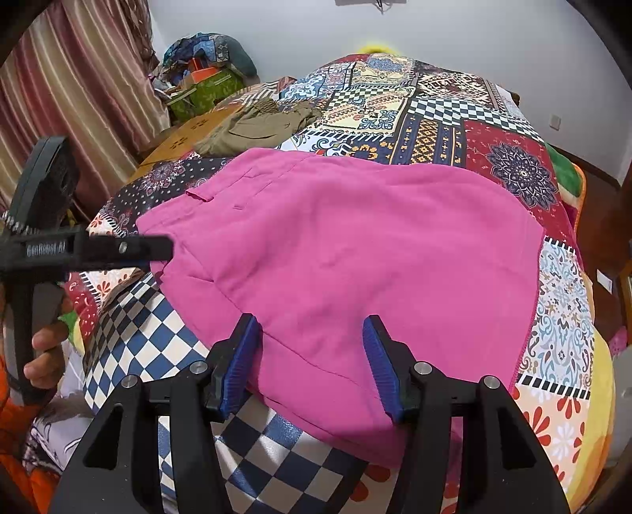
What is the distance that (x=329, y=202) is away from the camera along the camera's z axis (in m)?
0.176

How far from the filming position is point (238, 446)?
8.3cm

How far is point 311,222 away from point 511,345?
0.497ft

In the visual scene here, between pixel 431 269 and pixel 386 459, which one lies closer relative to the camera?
pixel 386 459

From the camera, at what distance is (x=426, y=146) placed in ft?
0.804

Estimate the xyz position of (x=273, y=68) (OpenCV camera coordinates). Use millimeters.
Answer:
(-251, -1375, 1316)

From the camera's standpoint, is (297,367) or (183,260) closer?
(297,367)

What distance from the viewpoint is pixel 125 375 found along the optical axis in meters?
0.106

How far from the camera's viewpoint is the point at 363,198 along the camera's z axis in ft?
0.588

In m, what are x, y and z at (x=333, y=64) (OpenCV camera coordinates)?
(0.077, -0.618, 0.575)

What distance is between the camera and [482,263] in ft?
0.437

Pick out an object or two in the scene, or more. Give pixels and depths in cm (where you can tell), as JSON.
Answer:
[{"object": "patchwork quilt", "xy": [434, 118], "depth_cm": 28.4}, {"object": "striped curtain", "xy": [79, 99]}]

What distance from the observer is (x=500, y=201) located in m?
0.160

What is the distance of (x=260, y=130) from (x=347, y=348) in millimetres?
437

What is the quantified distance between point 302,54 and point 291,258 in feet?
5.613

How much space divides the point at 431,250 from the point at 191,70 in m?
1.876

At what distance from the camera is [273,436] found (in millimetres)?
86
